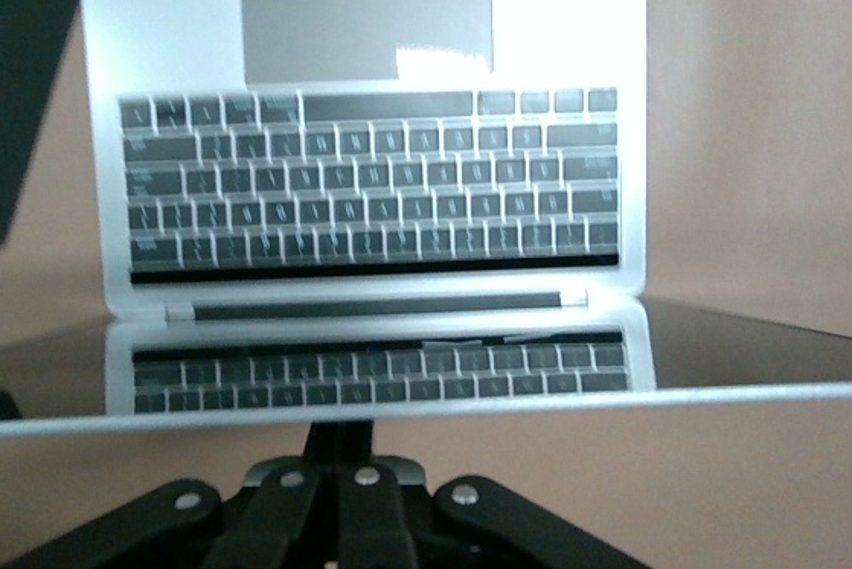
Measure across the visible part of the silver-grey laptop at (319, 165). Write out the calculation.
True size: about 30.1 cm
Opposite edges: (97, 171), (645, 158)
Size in the image = sqrt((645 - 97)^2 + (171 - 158)^2) = 548 px
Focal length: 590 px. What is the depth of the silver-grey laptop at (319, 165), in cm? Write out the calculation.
Distance = focal length * true size / size in the image = 590 * 30.1 / 548 = 32.4 cm
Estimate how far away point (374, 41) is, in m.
0.316
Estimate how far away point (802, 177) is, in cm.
33.5
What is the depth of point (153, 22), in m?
0.312
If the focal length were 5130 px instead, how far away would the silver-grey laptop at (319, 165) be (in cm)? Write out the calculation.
Distance = focal length * true size / size in the image = 5130 * 30.1 / 548 = 281.8 cm
